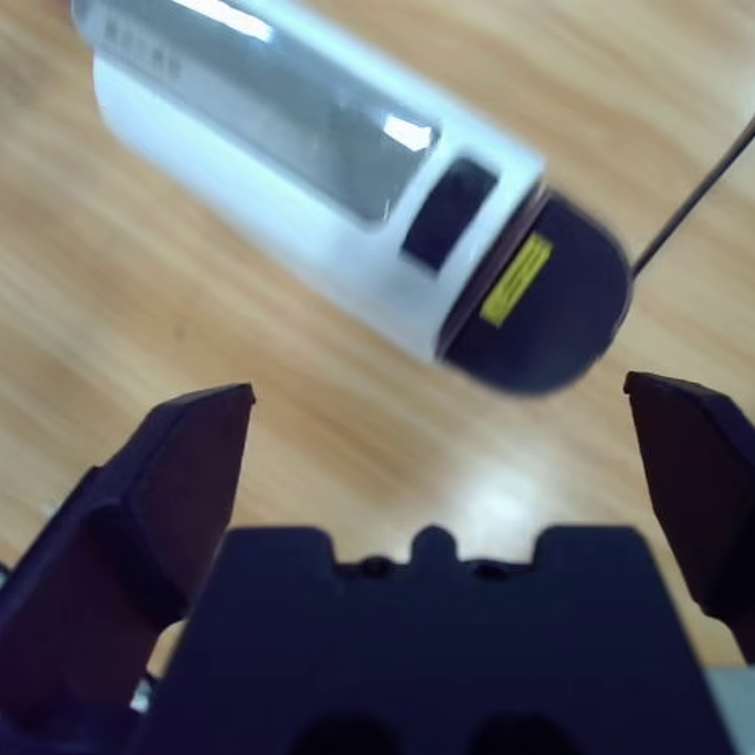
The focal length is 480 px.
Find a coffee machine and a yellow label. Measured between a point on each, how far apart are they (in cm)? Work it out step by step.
Coffee machine: pixel (305, 157), depth ≈ 19.7 cm
Yellow label: pixel (518, 277), depth ≈ 24.2 cm
Offset across the image ≈ 10.2 cm
Depth offset = 24.2 - 19.7 = 4.5 cm
Distance = √(offset across the image² + depth offset²) = √(10.2² + 4.5²) = 11.1 cm
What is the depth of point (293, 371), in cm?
42.0
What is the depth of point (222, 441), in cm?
10.9
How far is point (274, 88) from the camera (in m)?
0.196
